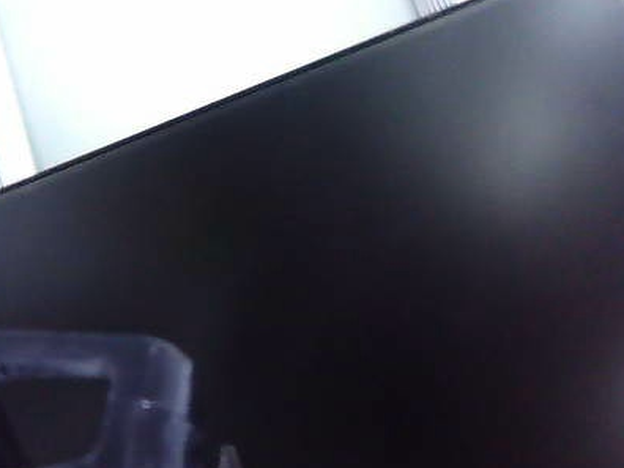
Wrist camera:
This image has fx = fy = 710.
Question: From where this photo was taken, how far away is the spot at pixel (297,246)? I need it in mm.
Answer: 270 mm

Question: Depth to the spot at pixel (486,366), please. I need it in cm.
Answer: 25.5 cm

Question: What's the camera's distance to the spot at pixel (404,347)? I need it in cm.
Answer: 26.0 cm

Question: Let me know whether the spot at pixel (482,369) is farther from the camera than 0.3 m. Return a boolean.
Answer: false

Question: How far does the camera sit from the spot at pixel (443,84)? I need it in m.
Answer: 0.266 m

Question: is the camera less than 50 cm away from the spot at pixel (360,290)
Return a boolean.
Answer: true

